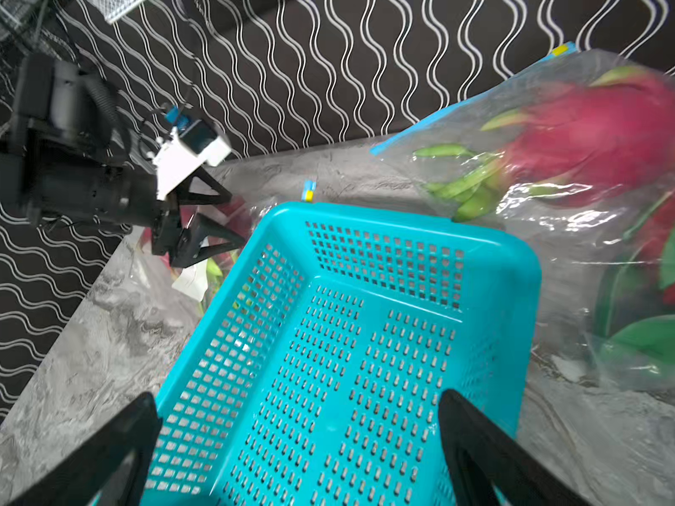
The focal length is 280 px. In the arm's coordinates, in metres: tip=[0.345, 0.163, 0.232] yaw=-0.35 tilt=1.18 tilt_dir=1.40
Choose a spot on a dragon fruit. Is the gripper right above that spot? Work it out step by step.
Dragon fruit: pixel (608, 134)
Where the gripper would land: (401, 462)
Error right in the image ≈ 0.231 m
Error up in the image ≈ 0.206 m
Image right, in the arm's axes = (cos(yaw), sin(yaw)) = (cos(-0.35), sin(-0.35)) = (0.939, -0.343)
Image up, in the arm's axes = (-sin(yaw), cos(yaw)) = (0.343, 0.939)
Move = error right * image right + error up * image up = 0.231 * (0.939, -0.343) + 0.206 * (0.343, 0.939) = (0.288, 0.114) m
Goal = tip + move = (0.345, 0.163) + (0.288, 0.114) = (0.633, 0.277) m
Distance to move = sqrt(0.288^2 + 0.114^2) = 0.310 m
Lined up (within 0.02 m)? 0.310 >= 0.02, so no
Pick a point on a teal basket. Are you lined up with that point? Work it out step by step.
Teal basket: pixel (369, 308)
Where the gripper would land: (401, 462)
Error right in the image ≈ -0.008 m
Error up in the image ≈ 0.143 m
Image right, in the arm's axes = (cos(yaw), sin(yaw)) = (cos(-0.35), sin(-0.35)) = (0.939, -0.343)
Image up, in the arm's axes = (-sin(yaw), cos(yaw)) = (0.343, 0.939)
Move = error right * image right + error up * image up = -0.008 * (0.939, -0.343) + 0.143 * (0.343, 0.939) = (0.042, 0.137) m
Goal = tip + move = (0.345, 0.163) + (0.042, 0.137) = (0.387, 0.300) m
Distance to move = sqrt(0.042^2 + 0.137^2) = 0.143 m
Lined up (within 0.02 m)? 0.143 >= 0.02, so no
